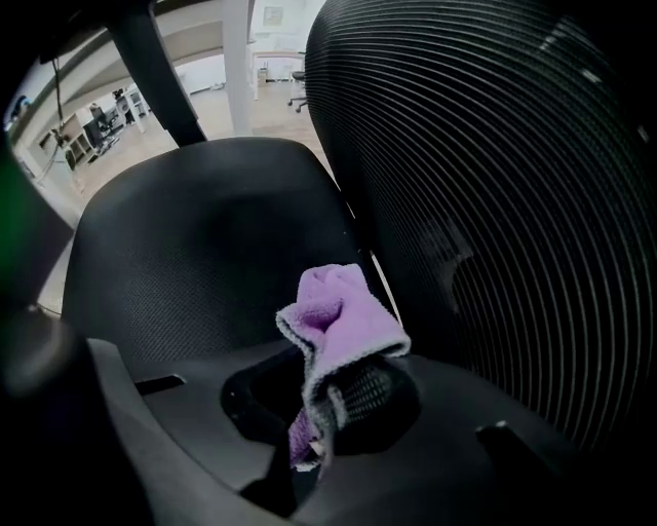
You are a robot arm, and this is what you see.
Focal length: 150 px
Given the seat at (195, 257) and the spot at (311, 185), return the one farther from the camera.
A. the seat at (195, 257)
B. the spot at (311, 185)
B.
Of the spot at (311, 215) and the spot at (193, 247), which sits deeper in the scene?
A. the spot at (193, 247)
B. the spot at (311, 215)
B.
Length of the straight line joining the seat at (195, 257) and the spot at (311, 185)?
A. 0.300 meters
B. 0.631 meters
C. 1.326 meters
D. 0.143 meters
D.
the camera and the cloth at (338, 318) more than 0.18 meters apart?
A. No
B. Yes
A.
